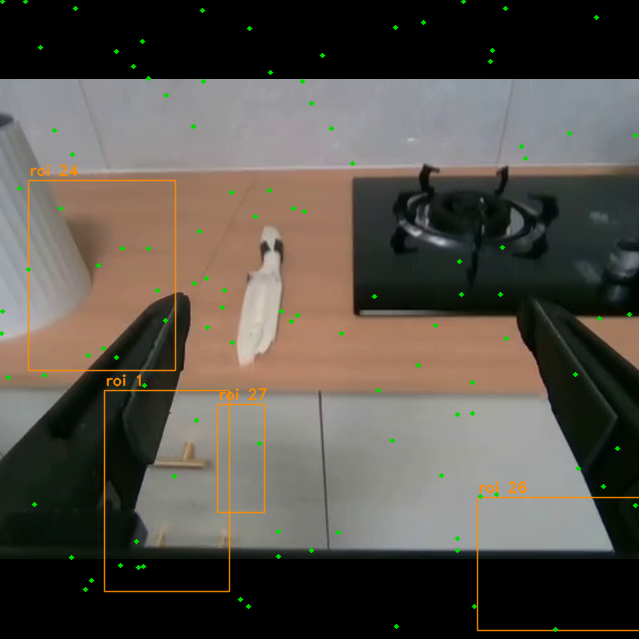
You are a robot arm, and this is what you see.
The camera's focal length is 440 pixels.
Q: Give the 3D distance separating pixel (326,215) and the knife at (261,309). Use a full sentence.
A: Between pixel (326,215) and the knife at (261,309), the distance is 26.1 cm.
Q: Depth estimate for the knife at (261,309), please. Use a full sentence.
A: From the viewpoint of this photo, the knife at (261,309) is 45.9 cm away.
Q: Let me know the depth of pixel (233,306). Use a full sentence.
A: Seen from the camera, pixel (233,306) lies at a depth of 48.6 cm.
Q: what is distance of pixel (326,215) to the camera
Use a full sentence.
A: Pixel (326,215) sits 66.2 cm from the camera.
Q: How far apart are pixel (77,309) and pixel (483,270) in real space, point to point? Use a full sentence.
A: The 3D distance between pixel (77,309) and pixel (483,270) comes to 47.6 cm.
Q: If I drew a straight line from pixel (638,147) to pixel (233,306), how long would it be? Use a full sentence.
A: Going straight from pixel (638,147) to pixel (233,306) covers 90.1 cm.
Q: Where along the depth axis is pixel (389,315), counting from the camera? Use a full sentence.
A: The distance between the lens and pixel (389,315) is 46.3 cm.
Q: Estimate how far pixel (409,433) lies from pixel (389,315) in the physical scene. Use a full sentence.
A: The direct distance between pixel (389,315) and pixel (409,433) works out to 13.9 cm.
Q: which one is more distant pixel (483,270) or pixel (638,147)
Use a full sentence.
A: Of pixel (483,270) and pixel (638,147), the one with the larger depth is pixel (638,147).
